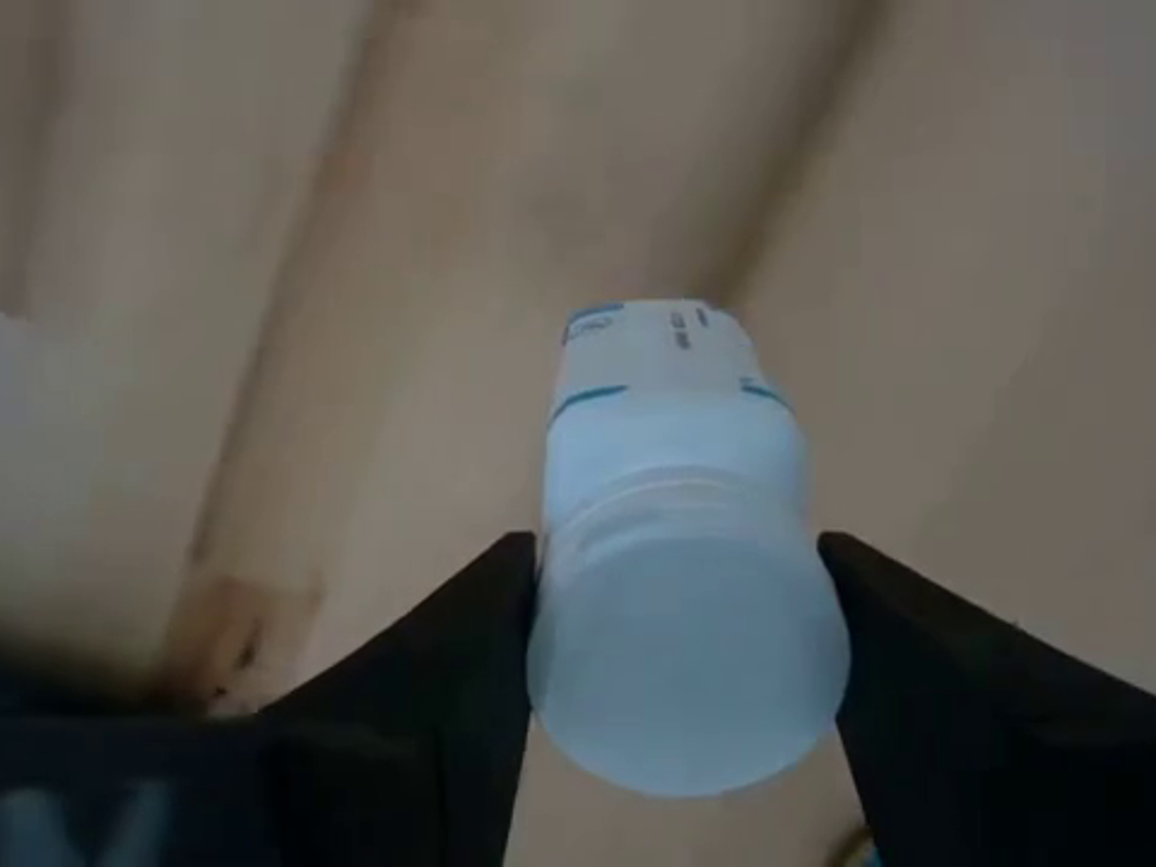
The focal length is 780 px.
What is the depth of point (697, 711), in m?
0.09
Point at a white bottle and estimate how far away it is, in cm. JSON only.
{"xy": [687, 641], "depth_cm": 9.1}
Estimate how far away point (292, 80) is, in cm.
20.9
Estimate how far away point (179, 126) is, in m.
0.21
